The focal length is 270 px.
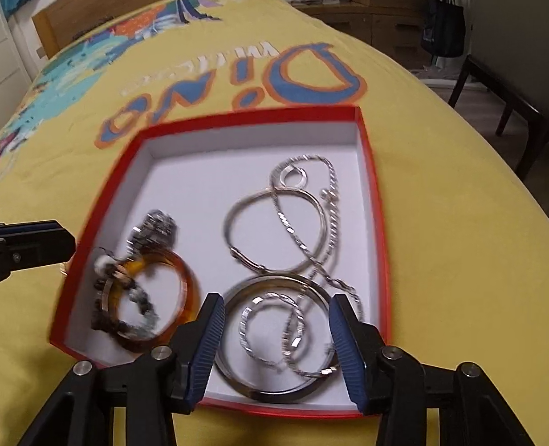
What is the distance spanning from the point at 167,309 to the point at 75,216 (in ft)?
0.526

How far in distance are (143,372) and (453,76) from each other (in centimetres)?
193.8

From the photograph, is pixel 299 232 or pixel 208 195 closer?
pixel 299 232

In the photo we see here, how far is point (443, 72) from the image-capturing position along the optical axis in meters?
1.302

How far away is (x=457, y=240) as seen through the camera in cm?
15.5

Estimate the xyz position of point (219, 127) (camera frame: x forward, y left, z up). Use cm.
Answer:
(22.4, 4.7, 8.3)

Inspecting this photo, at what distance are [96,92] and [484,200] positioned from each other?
67.4 centimetres

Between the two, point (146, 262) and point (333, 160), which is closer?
point (146, 262)

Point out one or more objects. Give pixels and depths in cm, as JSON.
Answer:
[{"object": "box", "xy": [376, 238], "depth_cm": 14.1}]

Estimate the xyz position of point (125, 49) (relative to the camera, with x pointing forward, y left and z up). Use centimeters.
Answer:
(70.9, 51.7, 60.6)

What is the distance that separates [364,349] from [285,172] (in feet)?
0.522

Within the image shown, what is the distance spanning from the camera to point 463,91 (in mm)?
1204

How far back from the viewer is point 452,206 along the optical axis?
6.77 inches

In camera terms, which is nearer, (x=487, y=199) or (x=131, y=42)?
(x=487, y=199)

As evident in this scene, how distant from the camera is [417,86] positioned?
309mm

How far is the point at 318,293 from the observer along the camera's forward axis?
15.3 cm

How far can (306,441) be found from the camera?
10.3 cm

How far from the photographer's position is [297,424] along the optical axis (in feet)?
0.358
